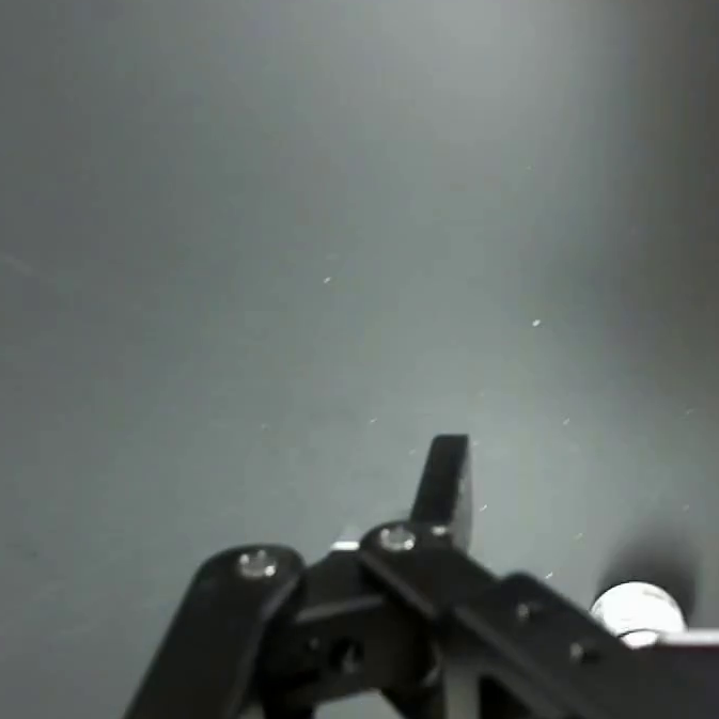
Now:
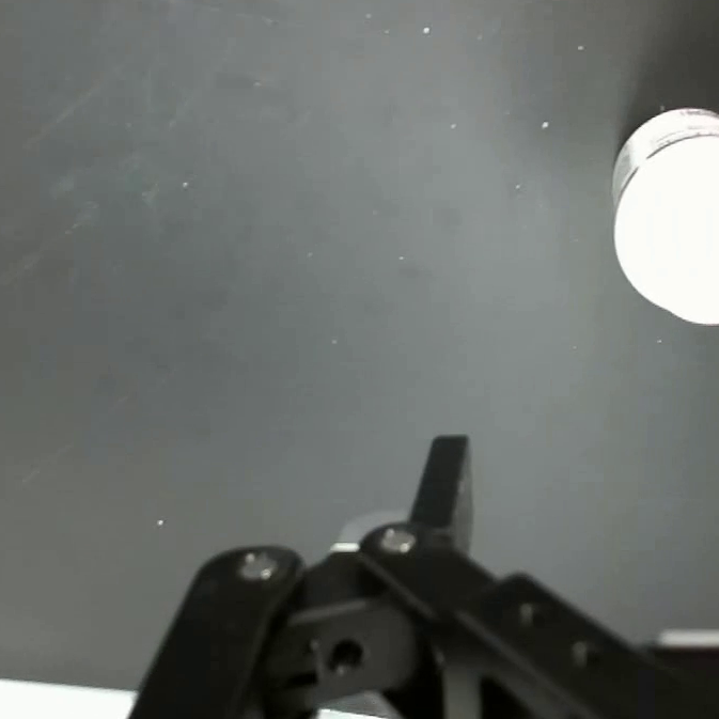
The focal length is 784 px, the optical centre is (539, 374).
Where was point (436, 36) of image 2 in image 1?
[489, 511]
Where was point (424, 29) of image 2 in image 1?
[482, 506]
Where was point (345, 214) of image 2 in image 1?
hidden
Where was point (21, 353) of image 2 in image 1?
[122, 663]
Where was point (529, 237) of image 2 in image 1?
hidden
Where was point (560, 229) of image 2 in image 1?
hidden
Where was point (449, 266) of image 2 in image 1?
hidden
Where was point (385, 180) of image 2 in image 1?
hidden
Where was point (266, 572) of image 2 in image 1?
on the gripper
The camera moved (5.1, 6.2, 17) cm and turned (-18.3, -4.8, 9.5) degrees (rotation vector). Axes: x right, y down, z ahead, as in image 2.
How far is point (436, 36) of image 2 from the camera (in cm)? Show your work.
Same point in image 1: (489, 511)
Lens distortion: small
Corrected for the turn = (489, 511) rotated by (18.3, 4.8, -9.5) degrees = (557, 260)
Disparity in y = 260 - 36 = 224 px
Pixels from centre = 260 - 374 = -114 px
Depth = (focal length * move down - pixels from centre * move ahead) / disparity = (784 * 6.2 - (-114) * 17) / 224 = (4860.8 - (-1938)) / 224 = 6798.8 / 224 = 30.4 cm
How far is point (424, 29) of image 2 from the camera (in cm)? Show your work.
Same point in image 1: (482, 506)
Lens distortion: small
Corrected for the turn = (482, 506) rotated by (18.3, 4.8, -9.5) degrees = (550, 257)
Disparity in y = 257 - 29 = 228 px
Pixels from centre = 257 - 374 = -117 px
Depth = (focal length * move down - pixels from centre * move ahead) / disparity = (784 * 6.2 - (-117) * 17) / 228 = (4860.8 - (-1989)) / 228 = 6849.8 / 228 = 30.0 cm
